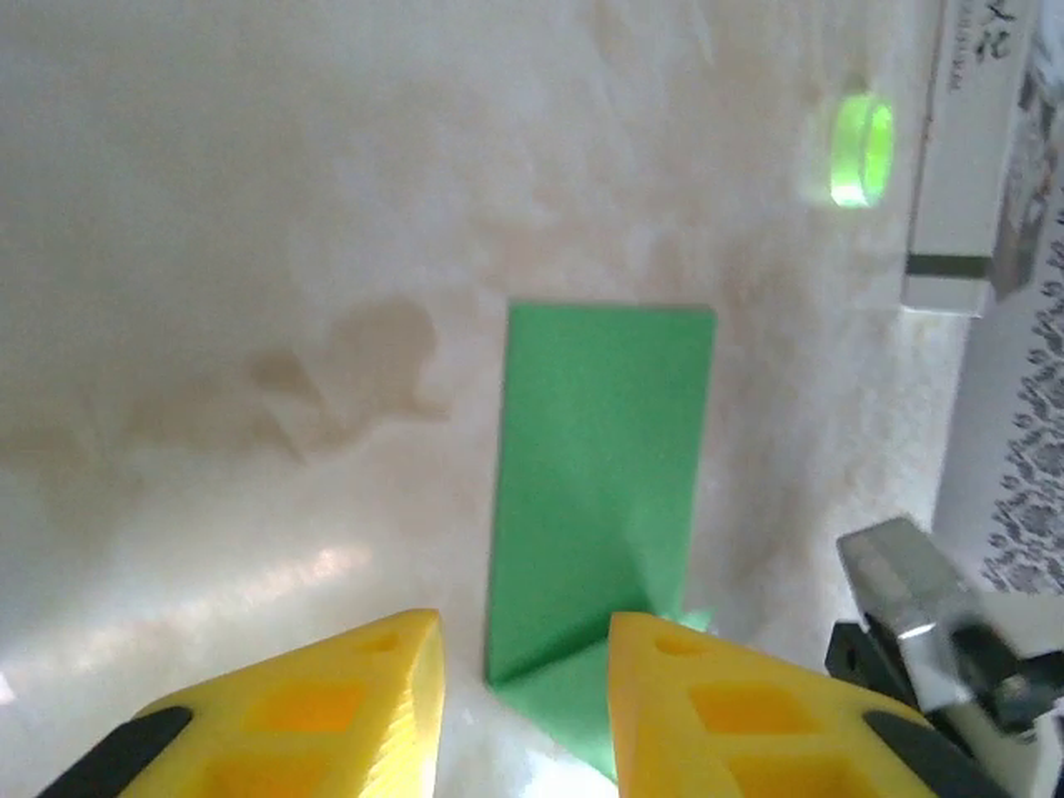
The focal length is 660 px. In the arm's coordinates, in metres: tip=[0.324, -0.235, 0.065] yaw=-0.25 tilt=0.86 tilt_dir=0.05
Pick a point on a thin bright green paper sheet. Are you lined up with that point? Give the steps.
Thin bright green paper sheet: pixel (607, 383)
Where the gripper would land if lowered straight down: (328, 538)
Gap right in the image ≈ 0.088 m
Gap up in the image ≈ 0.018 m
Image right, in the arm's axes = (cos(yaw), sin(yaw)) = (cos(-0.25), sin(-0.25)) = (0.969, -0.247)
Image up, in the arm's axes = (-sin(yaw), cos(yaw)) = (0.247, 0.969)
Move = gap right × image right + gap up × image up = 0.088 × (0.969, -0.247) + 0.018 × (0.247, 0.969) = (0.090, -0.004) m
New position = tip + move = (0.324, -0.235) + (0.090, -0.004) = (0.414, -0.239) m
Distance to move = √(0.090² + (-0.004)²) = 0.090 m
Lined up (within 0.02 m)? 0.090 ≥ 0.02, so no
